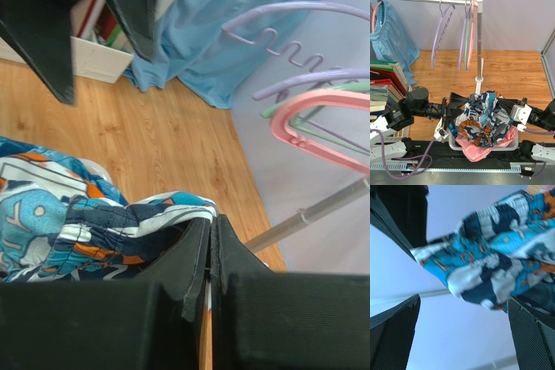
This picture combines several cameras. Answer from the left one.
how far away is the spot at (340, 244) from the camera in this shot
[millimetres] 739
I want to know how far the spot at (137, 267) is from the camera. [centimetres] 16.5
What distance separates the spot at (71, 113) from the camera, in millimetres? 632
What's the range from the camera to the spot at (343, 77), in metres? 0.294
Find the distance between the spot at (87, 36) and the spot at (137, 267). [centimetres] 57.0
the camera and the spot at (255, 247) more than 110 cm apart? nope
